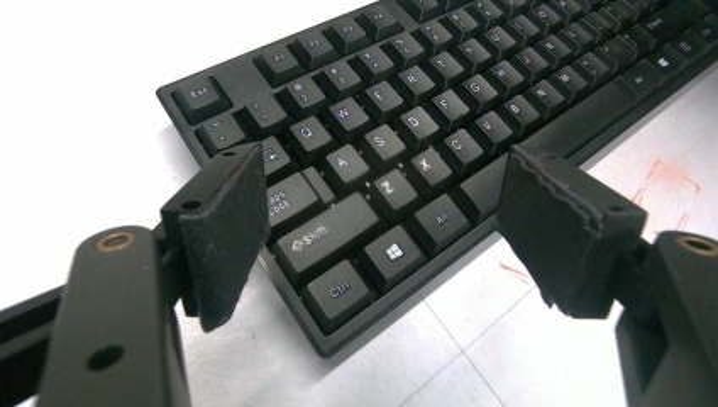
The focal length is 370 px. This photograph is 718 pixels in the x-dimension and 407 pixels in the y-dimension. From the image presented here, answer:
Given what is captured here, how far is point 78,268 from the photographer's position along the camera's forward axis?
0.216ft

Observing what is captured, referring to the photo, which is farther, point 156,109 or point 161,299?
point 156,109

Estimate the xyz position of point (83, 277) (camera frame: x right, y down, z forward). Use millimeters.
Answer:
(-48, 13, 64)

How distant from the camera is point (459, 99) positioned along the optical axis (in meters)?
0.17

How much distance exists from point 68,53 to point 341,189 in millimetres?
152

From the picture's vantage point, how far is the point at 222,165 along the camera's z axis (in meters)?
0.09

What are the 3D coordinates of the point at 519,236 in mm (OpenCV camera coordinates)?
(42, 9, 97)

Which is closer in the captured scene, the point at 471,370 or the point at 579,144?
the point at 471,370

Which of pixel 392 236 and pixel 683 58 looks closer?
pixel 392 236

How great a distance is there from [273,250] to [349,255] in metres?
0.03

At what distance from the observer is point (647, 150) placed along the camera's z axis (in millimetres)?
194

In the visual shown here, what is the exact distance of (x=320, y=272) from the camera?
5.14 inches

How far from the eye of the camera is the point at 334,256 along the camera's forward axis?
131mm

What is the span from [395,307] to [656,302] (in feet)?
0.26

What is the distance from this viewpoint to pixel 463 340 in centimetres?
13.9

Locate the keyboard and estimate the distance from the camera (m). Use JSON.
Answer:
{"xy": [407, 111], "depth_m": 0.164}

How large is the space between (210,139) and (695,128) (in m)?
0.26

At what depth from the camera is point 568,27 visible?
19.6 centimetres
